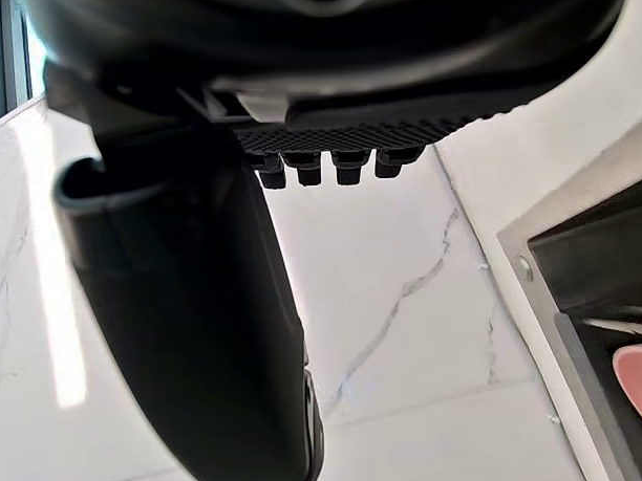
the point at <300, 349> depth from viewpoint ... 8 centimetres.
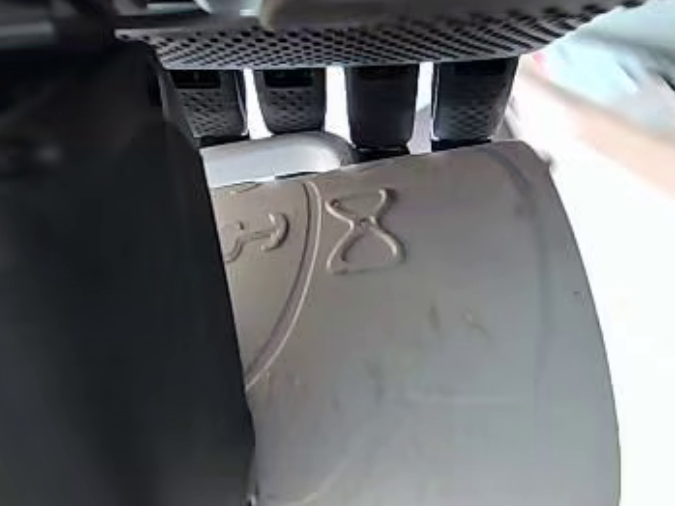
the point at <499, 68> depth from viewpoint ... 11 centimetres.
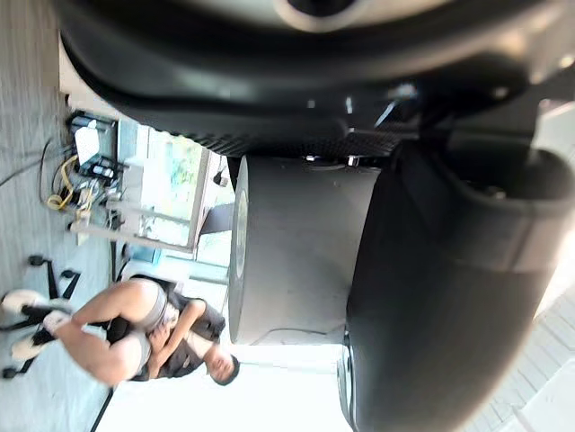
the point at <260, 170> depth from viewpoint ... 9 centimetres.
